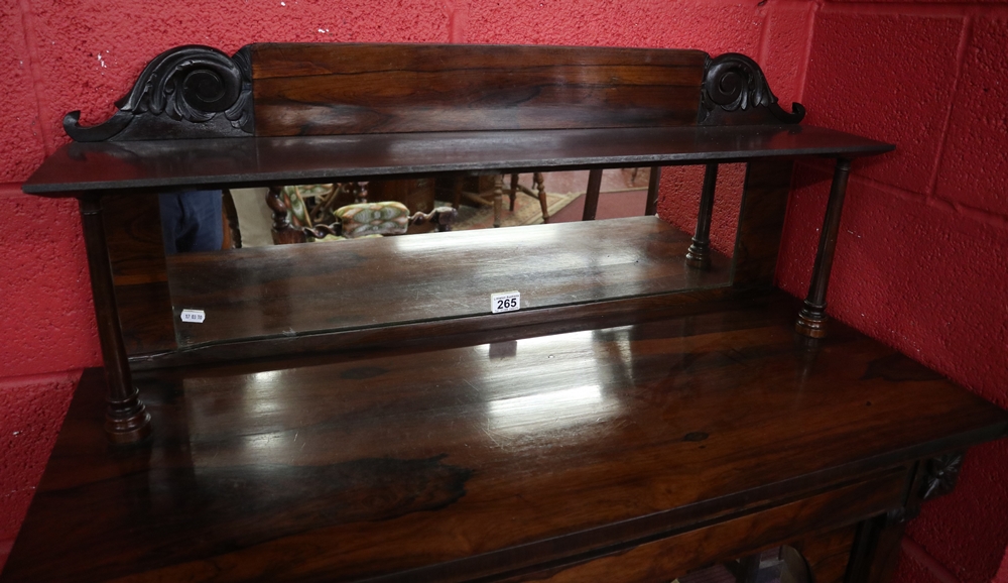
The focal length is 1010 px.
What is the maximum extent of the turned wooden column at x=110, y=334?
a: 0.582 meters
b: 0.125 meters
c: 0.270 meters
d: 1.256 meters

c: 0.270 meters

how big is the carved scroll ornament at x=180, y=99 lengthwise
a: 0.329 meters
b: 0.219 meters

b: 0.219 meters

For the turned wooden column at x=110, y=334 and the upper shelf at x=428, y=116, which is farther from the camera?
a: the upper shelf
b: the turned wooden column

a: the upper shelf

